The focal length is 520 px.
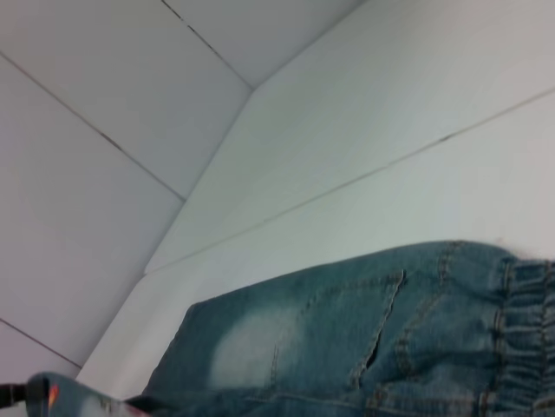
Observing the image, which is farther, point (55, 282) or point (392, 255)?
point (55, 282)

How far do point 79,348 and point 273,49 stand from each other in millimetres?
759

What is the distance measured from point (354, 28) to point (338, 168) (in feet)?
1.551

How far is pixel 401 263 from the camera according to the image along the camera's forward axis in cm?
42.7

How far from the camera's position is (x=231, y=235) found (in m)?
0.783

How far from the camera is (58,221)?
963mm

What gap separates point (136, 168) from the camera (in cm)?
108.1

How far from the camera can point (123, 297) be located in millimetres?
1008

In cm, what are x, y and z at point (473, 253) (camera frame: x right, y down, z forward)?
(13.4, 3.0, 37.0)

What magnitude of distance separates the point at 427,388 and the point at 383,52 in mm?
597

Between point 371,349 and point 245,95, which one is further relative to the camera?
point 245,95

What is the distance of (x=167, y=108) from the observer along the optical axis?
115.8 cm

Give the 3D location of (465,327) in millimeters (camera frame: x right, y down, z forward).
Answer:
(112, 73, 326)

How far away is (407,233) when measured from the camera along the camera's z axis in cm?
45.3

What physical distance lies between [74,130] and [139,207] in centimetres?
19.0

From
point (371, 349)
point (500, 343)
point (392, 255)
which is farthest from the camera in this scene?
point (392, 255)

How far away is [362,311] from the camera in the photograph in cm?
42.5

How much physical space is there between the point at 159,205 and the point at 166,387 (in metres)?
0.544

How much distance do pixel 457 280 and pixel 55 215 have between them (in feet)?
2.625

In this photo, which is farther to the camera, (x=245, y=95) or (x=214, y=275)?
(x=245, y=95)

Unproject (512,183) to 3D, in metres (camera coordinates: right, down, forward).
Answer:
(0.171, -0.019, 0.393)

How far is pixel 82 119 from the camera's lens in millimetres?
1031

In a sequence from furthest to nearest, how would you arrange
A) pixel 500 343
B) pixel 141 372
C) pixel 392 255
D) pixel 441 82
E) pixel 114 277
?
pixel 114 277
pixel 141 372
pixel 441 82
pixel 392 255
pixel 500 343
